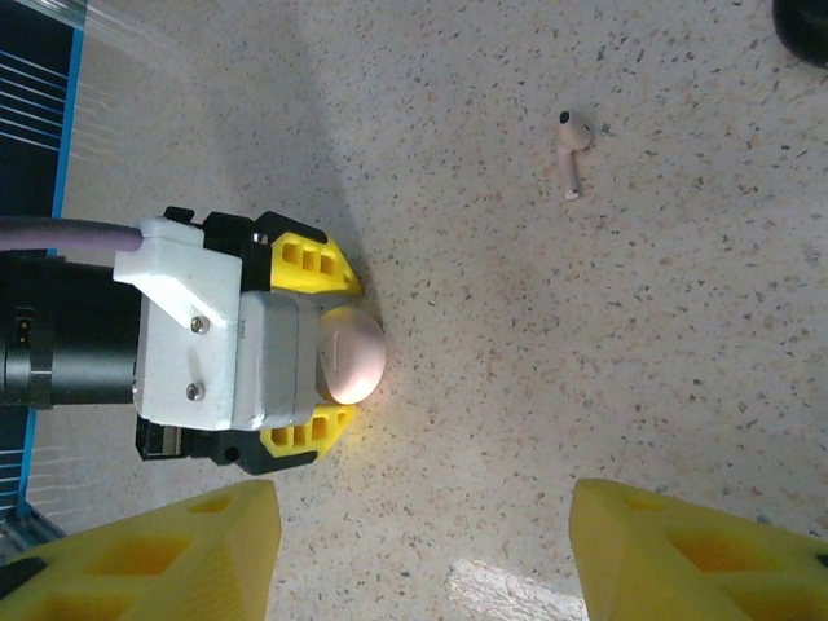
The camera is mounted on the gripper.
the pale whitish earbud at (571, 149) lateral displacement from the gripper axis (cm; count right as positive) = +5.8
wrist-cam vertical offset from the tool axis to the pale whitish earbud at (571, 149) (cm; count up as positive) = +4.3
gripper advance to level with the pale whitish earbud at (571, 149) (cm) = 13.7
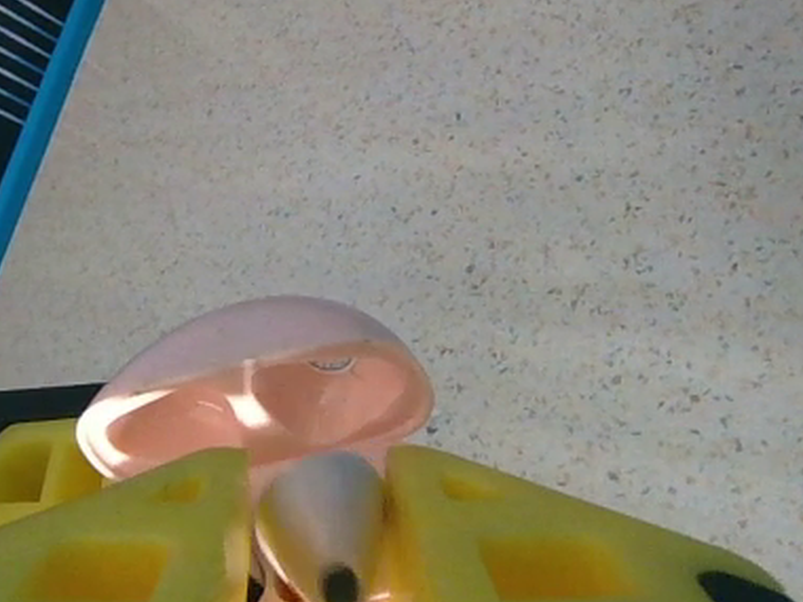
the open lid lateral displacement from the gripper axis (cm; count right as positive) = -0.7
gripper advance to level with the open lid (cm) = 1.5
